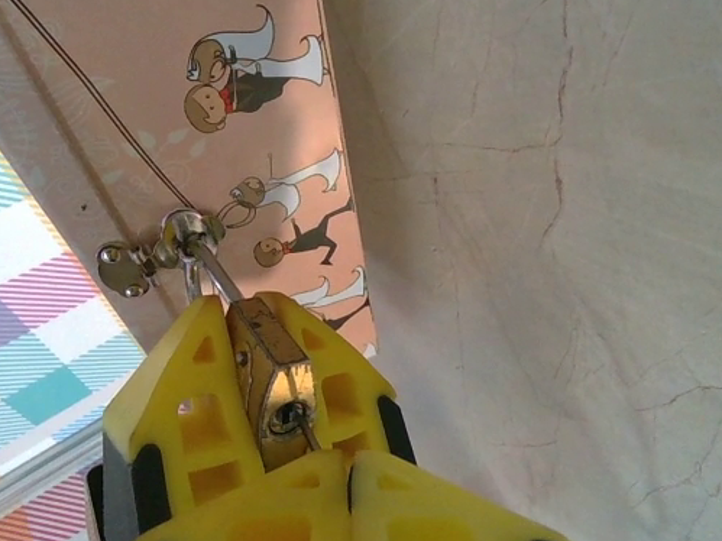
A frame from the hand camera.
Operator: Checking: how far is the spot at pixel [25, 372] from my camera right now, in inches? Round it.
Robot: Approximately 28 in
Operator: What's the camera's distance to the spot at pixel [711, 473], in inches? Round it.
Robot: Approximately 6 in
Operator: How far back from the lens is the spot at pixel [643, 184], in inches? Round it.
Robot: Approximately 5 in
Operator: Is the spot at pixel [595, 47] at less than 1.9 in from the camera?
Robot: No
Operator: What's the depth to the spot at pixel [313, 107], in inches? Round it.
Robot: Approximately 6 in
